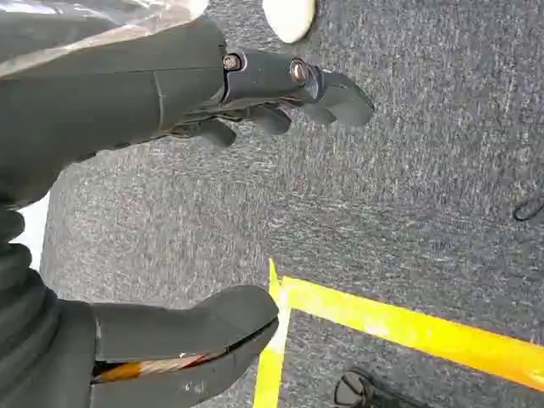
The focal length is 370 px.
- the spot at (x=313, y=140) depth estimate: 27.3 inches
- the spot at (x=442, y=321) depth estimate: 21.4 inches
- the spot at (x=347, y=302) depth estimate: 25.0 inches
- the spot at (x=418, y=226) depth estimate: 22.5 inches
- the spot at (x=97, y=241) depth estimate: 46.0 inches
- the spot at (x=507, y=216) depth estimate: 19.7 inches
